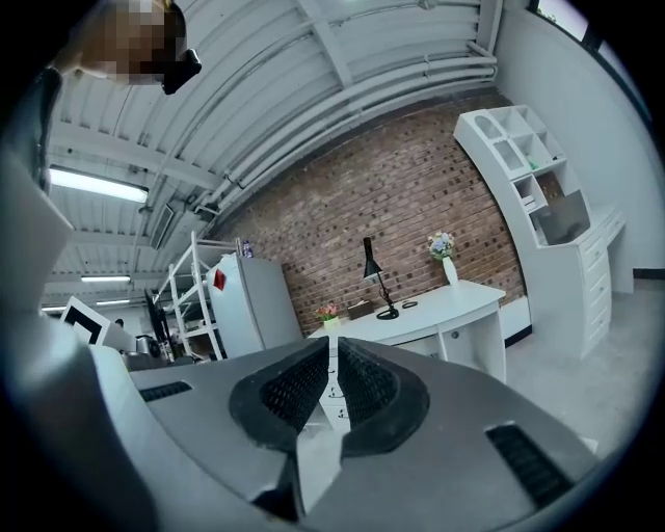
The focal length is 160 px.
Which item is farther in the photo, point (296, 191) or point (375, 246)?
point (296, 191)

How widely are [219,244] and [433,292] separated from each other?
212.9 cm

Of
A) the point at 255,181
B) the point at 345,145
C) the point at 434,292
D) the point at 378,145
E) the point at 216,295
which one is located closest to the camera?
the point at 434,292

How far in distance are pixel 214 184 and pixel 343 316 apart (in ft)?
7.110

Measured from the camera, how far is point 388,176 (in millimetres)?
1238

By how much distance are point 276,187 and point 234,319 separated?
1.451 meters

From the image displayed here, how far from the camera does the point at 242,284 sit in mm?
1032

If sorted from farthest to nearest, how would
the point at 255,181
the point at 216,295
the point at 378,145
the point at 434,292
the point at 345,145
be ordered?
the point at 255,181 > the point at 345,145 > the point at 378,145 > the point at 216,295 > the point at 434,292

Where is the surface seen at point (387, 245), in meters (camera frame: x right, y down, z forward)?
(0.434, -0.144, 1.246)

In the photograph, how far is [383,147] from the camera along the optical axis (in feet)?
4.086

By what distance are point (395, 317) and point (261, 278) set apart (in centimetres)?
103.9

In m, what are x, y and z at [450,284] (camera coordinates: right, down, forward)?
(0.875, 0.158, 1.020)

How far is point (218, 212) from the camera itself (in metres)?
1.782

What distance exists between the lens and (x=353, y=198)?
1.348m

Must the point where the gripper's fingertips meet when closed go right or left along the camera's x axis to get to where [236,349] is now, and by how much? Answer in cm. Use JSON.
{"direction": "left", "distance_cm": 78.0}

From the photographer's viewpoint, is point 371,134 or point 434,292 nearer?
point 434,292

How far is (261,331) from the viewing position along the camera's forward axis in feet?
3.353

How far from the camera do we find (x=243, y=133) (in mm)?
1272

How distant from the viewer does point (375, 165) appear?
4.189 ft

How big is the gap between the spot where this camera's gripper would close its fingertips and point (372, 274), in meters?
0.888

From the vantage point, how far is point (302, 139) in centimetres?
128.6

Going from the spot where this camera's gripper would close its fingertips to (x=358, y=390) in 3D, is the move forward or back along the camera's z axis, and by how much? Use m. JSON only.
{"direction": "back", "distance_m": 0.028}

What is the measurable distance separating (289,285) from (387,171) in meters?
1.428

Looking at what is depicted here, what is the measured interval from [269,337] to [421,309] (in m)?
1.058

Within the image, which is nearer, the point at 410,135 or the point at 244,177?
the point at 410,135

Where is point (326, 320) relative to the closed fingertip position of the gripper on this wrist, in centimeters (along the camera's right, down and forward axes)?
(-4.6, 36.2, 99.0)

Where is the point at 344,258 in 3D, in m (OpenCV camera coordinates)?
(0.091, -0.045, 1.371)
